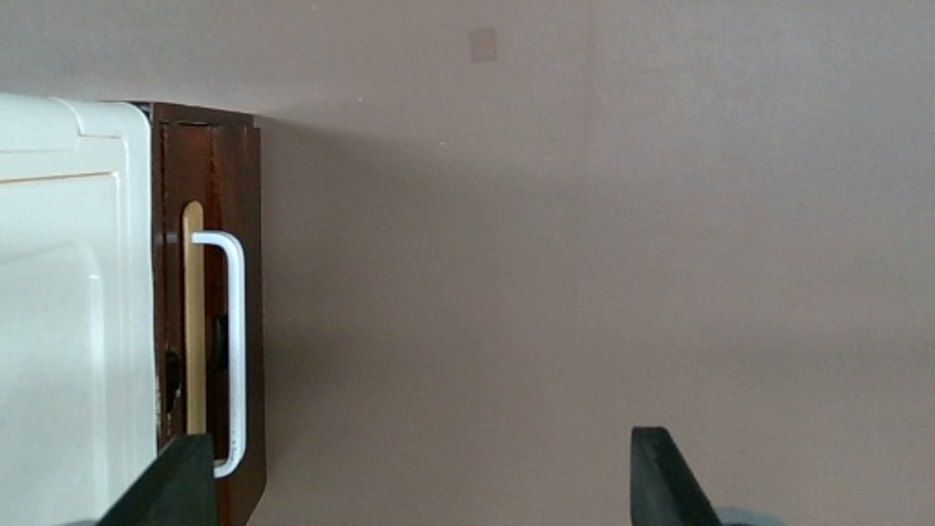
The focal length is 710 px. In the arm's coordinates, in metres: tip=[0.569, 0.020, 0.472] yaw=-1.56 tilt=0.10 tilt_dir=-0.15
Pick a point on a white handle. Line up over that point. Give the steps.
White handle: at (236, 263)
Where the gripper would land: (446, 205)
Offset right in the image: about -0.140 m
Offset up in the image: about -0.022 m
Image right, in the arm's axes = (cos(yaw), sin(yaw)) = (cos(-1.56), sin(-1.56)) = (0.011, -1.000)
Image up, in the arm's axes = (-sin(yaw), cos(yaw)) = (1.000, 0.011)
Move = offset right * image right + offset up * image up = -0.140 * (0.011, -1.000) + (-0.022) * (1.000, 0.011) = (-0.024, 0.140) m
Target = tip + move = (0.569, 0.020) + (-0.024, 0.140) = (0.545, 0.160) m
Length of the move = sqrt((-0.024)^2 + 0.140^2) = 0.142 m
Lined up before moving (within 0.02 m)? 0.142 >= 0.02, so no
